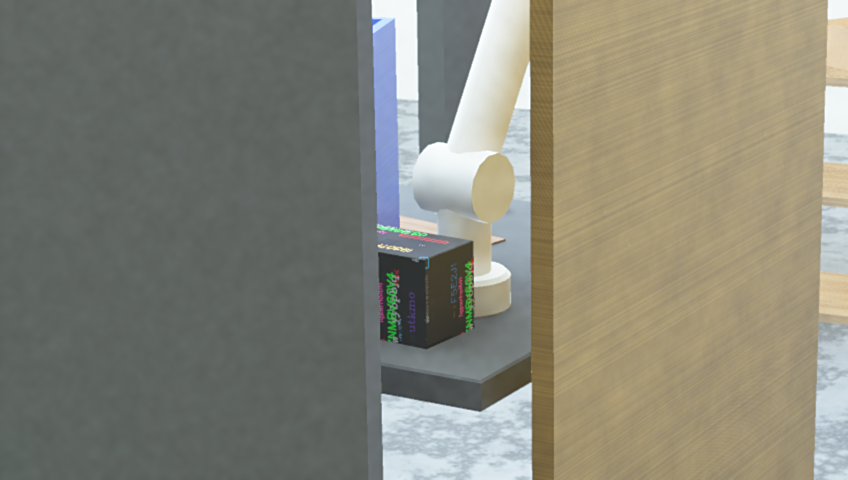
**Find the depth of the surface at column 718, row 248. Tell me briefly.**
1.95 meters.

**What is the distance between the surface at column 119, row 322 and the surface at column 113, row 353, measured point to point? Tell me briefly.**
0.03 meters

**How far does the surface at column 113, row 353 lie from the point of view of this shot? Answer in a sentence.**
It's about 1.71 meters away.

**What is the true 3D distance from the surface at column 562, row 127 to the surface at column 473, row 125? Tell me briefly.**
Around 0.25 meters, point to point.

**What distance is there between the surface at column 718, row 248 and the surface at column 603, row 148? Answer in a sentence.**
My estimate is 0.26 meters.

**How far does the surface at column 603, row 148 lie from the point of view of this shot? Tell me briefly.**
Roughly 1.73 meters from the viewpoint.

